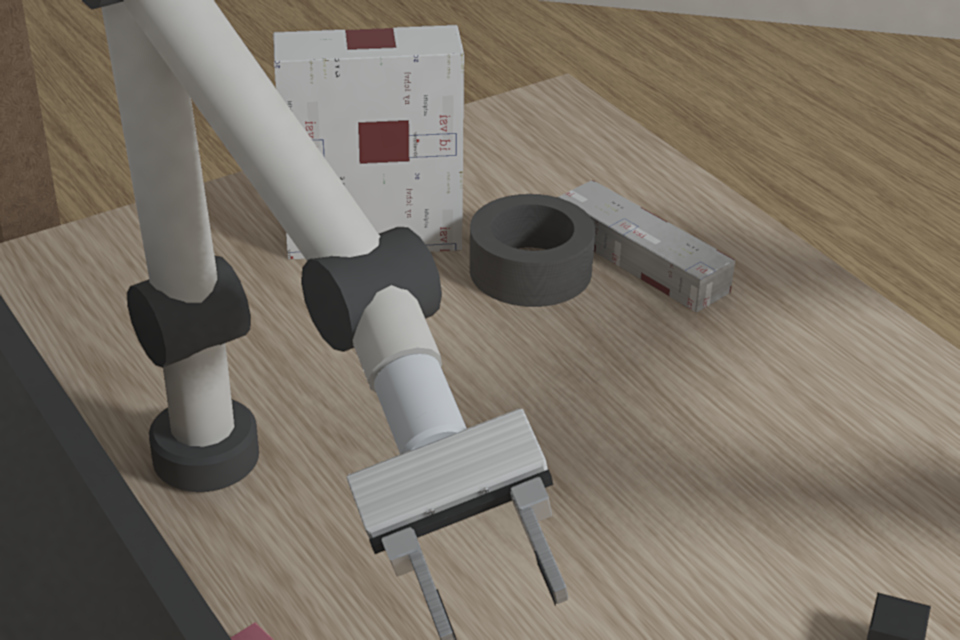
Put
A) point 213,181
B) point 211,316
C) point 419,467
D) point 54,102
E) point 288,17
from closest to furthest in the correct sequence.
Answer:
point 419,467
point 211,316
point 213,181
point 54,102
point 288,17

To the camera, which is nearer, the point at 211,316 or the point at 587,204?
the point at 211,316

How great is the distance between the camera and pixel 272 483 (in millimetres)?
1219

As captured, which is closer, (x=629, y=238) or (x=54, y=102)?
(x=629, y=238)

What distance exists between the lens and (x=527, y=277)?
1388mm

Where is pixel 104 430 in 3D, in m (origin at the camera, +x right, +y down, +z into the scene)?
(-0.301, 0.088, 1.266)

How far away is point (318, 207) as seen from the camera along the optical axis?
3.267 ft

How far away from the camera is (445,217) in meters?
1.453

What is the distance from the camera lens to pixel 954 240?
115.41 inches

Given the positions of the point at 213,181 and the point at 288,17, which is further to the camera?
the point at 288,17

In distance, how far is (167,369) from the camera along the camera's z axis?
1164 mm

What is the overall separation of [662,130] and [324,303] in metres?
2.313

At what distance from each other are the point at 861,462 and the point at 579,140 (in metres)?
0.533

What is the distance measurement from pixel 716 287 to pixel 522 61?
2.140m

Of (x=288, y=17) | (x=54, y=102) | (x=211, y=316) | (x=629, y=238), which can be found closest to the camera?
(x=211, y=316)

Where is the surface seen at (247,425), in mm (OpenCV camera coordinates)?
(-179, 81, 1219)

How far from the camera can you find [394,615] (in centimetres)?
111.2

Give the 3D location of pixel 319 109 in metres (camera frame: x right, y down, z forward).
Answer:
(-0.139, -0.182, 1.370)

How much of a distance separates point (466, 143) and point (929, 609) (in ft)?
2.457

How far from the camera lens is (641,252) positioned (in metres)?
1.426

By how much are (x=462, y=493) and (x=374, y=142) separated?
21.59 inches

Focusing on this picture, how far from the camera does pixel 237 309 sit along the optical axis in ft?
3.739

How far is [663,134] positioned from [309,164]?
229.8cm
